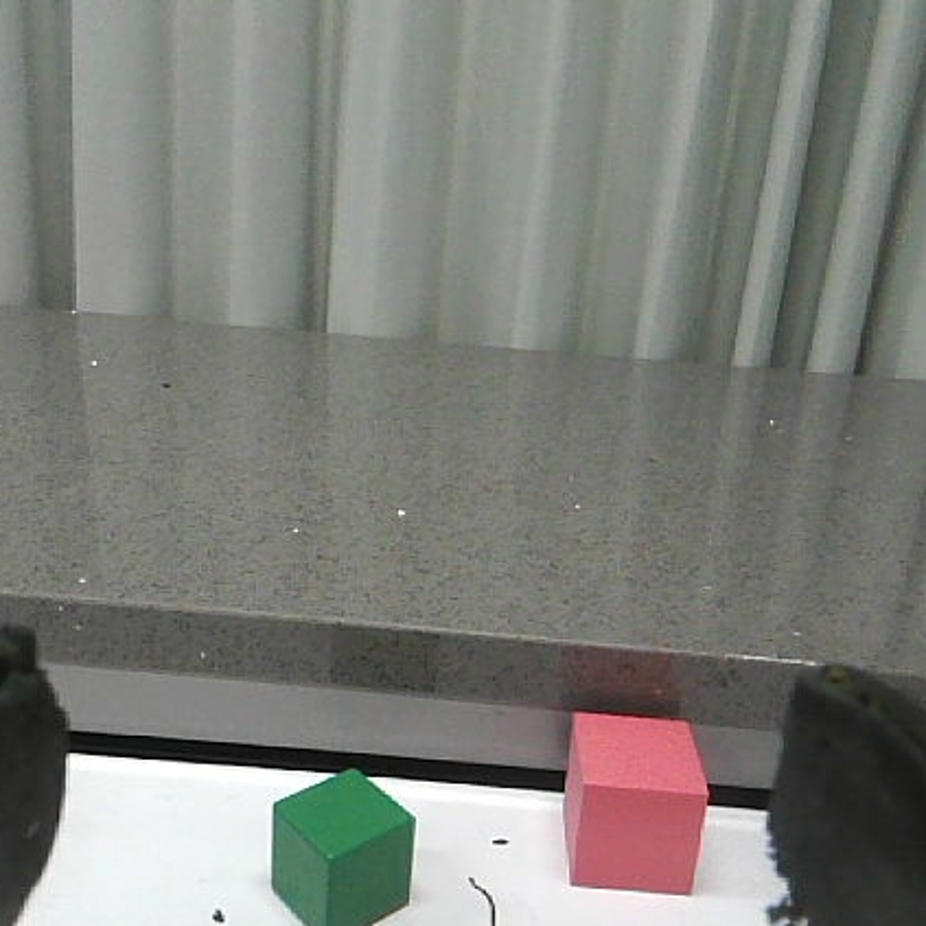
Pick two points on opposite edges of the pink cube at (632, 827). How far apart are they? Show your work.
True size ≈ 8.1 cm
Opposite edges: (628, 887), (642, 719)
Size in pixels = √((642 − 628)² + (887 − 719)²) = 169 px
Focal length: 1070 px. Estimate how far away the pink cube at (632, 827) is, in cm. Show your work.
Depth = focal length × true size / size in pixels = 1070 × 8.1 / 169 = 51.3 cm
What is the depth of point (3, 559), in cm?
60.7
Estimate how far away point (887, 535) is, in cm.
73.8
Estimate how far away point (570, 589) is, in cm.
62.2
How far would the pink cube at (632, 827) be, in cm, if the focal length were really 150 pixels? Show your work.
Depth = focal length × true size / size in pixels = 150 × 8.1 / 169 = 7.2 cm
